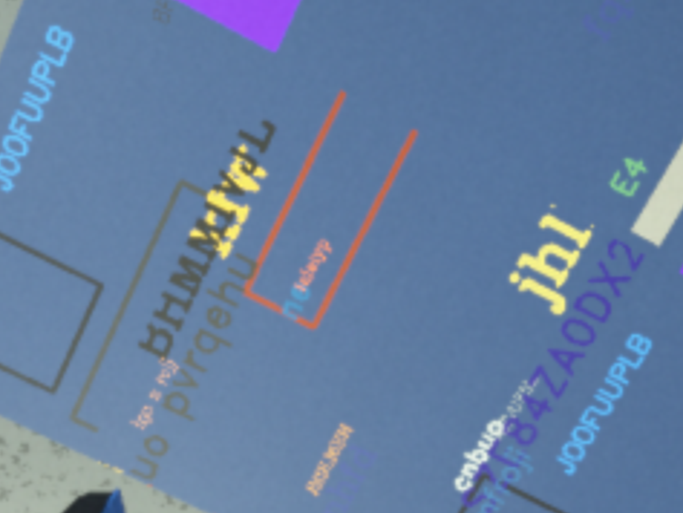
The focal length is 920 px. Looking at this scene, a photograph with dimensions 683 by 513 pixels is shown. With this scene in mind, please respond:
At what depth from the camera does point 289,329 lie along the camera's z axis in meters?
0.225

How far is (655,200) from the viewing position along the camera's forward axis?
0.657ft

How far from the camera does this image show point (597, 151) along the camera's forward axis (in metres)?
0.200

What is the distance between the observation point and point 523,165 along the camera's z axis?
20.4 centimetres

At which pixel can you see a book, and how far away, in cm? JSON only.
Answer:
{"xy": [482, 243], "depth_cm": 21.1}

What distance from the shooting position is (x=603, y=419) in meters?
0.216

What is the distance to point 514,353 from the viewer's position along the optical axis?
21.6cm
